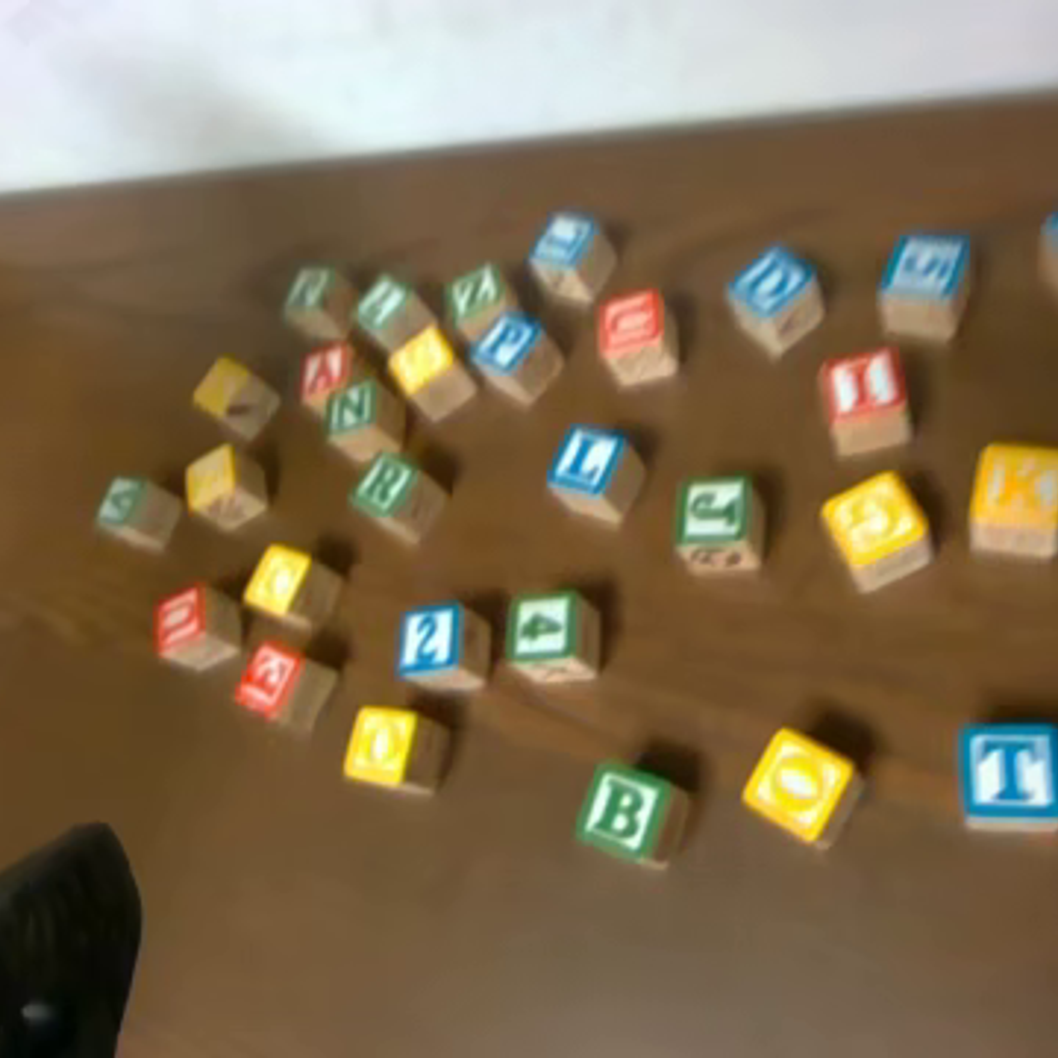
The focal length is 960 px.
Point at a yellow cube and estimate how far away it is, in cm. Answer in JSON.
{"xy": [1021, 486], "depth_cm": 34.6}
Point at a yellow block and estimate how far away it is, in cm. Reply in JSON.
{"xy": [800, 780], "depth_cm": 33.4}
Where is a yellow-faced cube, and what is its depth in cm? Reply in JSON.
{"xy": [224, 480], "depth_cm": 50.9}
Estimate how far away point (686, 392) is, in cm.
45.6
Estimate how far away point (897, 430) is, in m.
0.393
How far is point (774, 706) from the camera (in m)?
0.379
